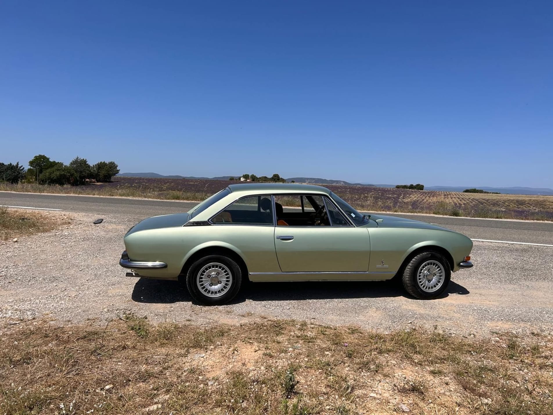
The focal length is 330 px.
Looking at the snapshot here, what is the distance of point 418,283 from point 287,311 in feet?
6.15

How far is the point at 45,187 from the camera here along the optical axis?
2178 cm

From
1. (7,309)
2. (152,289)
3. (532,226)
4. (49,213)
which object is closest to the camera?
(7,309)

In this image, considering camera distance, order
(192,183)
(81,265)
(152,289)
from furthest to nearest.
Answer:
(192,183) > (81,265) > (152,289)

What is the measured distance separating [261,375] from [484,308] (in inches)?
132

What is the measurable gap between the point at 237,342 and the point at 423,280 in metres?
2.80

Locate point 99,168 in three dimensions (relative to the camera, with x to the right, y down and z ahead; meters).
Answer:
(-29.61, -6.59, 54.50)

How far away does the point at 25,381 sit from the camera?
96.1 inches

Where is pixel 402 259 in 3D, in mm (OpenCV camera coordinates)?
(1706, 708, 4422)

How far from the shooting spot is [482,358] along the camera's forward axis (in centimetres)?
301

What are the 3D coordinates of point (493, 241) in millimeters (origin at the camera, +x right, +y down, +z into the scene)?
(5910, 931, 8875)

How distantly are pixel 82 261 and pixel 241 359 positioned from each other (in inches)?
179

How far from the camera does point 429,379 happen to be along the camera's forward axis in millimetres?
2652

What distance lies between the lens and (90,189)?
21.3 metres

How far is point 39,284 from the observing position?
4.81 meters

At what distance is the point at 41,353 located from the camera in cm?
283

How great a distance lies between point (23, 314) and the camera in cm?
377

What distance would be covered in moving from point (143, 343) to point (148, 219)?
2.15 m

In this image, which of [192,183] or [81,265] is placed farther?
[192,183]

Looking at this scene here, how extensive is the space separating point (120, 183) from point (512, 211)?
4574 centimetres

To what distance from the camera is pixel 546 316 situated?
13.6 feet

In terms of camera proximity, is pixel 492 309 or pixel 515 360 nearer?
pixel 515 360

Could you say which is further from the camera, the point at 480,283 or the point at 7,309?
the point at 480,283
